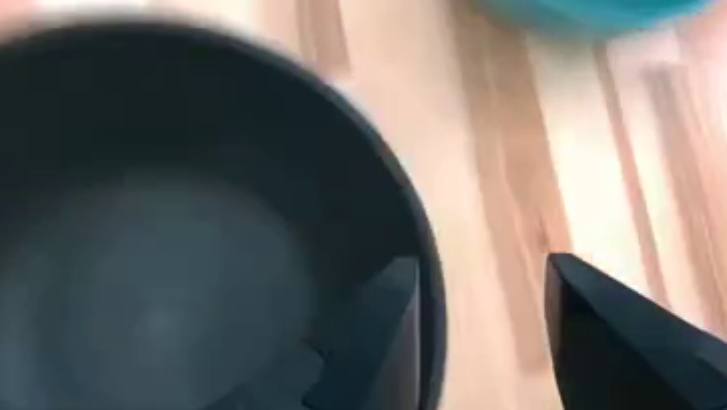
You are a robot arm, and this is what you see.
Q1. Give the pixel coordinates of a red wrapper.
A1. red wrapper not visible

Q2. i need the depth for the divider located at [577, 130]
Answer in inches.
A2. not in the image

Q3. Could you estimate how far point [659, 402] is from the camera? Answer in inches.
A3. 2.5

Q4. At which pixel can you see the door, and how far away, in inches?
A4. not in this picture

